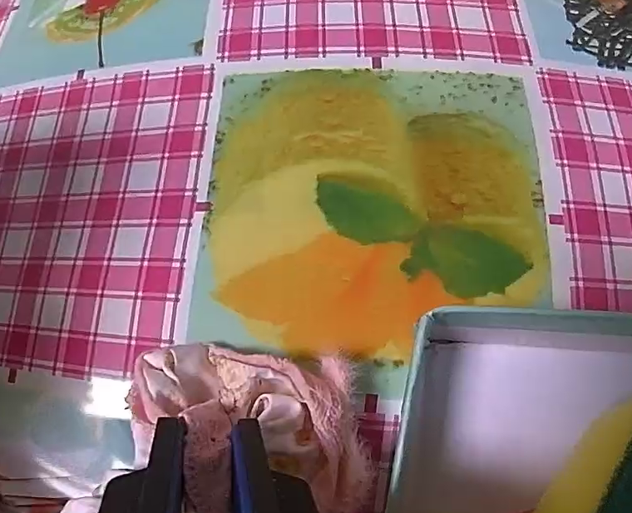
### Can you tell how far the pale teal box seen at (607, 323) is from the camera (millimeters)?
116 mm.

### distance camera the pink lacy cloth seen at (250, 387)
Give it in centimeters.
13 cm.

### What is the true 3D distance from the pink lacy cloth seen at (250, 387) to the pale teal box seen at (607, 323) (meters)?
0.10 m.

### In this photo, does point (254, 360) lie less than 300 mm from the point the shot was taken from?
Yes.

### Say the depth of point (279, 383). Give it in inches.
5 in.

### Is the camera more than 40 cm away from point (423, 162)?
No.

